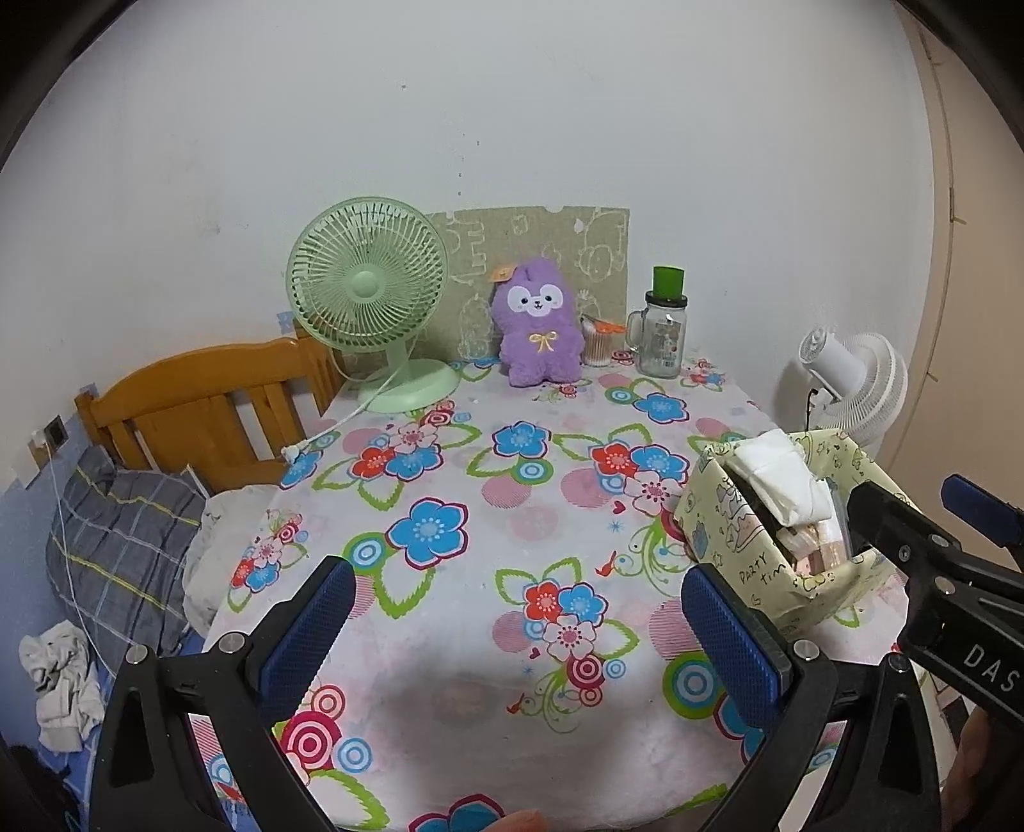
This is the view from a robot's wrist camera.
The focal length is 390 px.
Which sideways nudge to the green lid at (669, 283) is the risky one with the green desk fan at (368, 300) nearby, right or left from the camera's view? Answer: Left
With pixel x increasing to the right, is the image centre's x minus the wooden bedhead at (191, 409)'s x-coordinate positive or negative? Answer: Positive
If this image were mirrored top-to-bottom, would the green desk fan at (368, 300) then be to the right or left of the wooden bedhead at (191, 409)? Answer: Right
